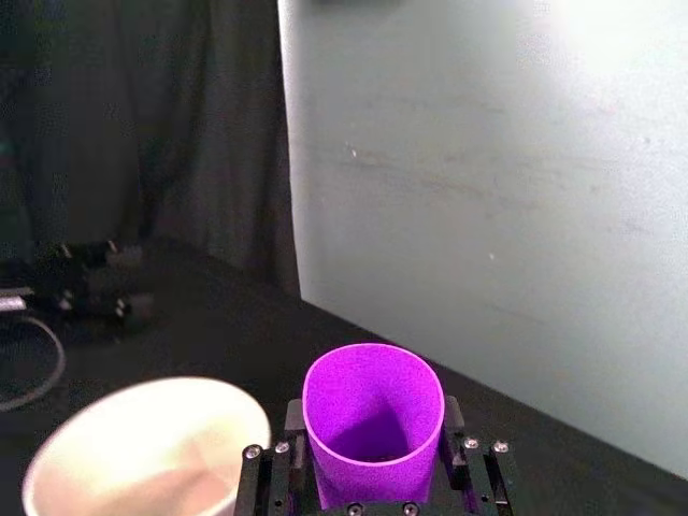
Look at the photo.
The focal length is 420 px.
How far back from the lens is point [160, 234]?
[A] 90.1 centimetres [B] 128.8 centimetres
A
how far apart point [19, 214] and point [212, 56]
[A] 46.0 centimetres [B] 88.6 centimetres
A
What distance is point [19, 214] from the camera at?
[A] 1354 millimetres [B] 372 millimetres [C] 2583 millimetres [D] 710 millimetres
D
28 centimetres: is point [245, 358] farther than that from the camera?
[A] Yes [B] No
A
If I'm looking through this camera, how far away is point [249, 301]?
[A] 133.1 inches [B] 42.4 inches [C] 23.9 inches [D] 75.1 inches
C
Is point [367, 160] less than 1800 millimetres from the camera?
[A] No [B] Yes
B
